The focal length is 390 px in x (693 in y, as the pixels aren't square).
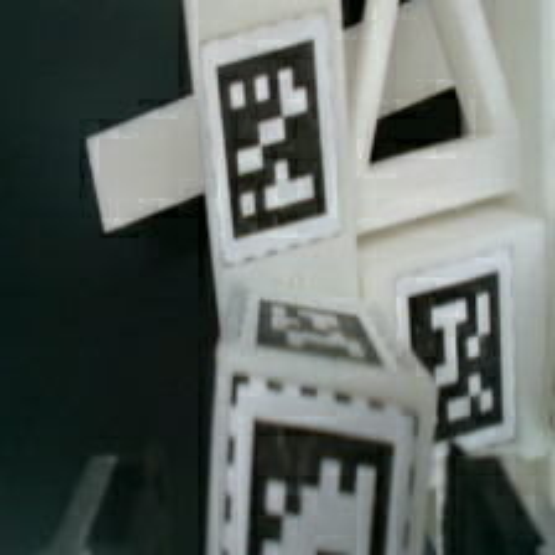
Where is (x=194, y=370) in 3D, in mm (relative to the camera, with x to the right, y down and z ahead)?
(-42, 26, 188)

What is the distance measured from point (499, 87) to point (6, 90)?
18.4 centimetres

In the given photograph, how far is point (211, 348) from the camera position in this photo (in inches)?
7.36

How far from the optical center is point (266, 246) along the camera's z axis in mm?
92

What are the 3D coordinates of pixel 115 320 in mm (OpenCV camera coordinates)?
(-77, 13, 183)

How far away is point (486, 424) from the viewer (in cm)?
9.9

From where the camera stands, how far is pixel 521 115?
0.098 meters

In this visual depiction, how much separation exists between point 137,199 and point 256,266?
6.4 centimetres

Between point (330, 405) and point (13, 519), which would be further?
point (13, 519)

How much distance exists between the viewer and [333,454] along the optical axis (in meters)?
0.070

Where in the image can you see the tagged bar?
(310,471)

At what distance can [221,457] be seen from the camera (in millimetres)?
69

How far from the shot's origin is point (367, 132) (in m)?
0.099

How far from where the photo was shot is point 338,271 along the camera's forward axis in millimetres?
93

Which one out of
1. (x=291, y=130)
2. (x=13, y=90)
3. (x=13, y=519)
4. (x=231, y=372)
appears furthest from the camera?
(x=13, y=519)

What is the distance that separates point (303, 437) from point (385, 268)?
37mm

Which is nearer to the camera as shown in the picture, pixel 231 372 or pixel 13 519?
pixel 231 372

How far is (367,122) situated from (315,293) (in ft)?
0.092
